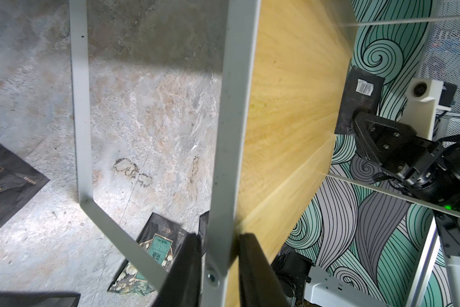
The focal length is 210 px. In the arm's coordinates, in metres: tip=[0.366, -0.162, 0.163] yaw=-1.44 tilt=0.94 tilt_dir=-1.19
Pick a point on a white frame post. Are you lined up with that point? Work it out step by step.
White frame post: at (236, 95)
Going straight down, the gripper lands at: (78, 157)
Gap right in the image ≈ 0.000 m
Gap up in the image ≈ 0.064 m
Image right, in the arm's axes = (cos(yaw), sin(yaw)) = (cos(-1.44), sin(-1.44)) = (0.130, -0.991)
Image up, in the arm's axes = (-sin(yaw), cos(yaw)) = (0.991, 0.130)
Move = gap right * image right + gap up * image up = 0.000 * (0.130, -0.991) + 0.064 * (0.991, 0.130) = (0.063, 0.008) m
Target = tip + move = (0.366, -0.162) + (0.063, 0.008) = (0.429, -0.154) m
Length of the move = sqrt(0.063^2 + 0.008^2) = 0.064 m
Lined up (within 0.02 m)? 0.064 >= 0.02, so no
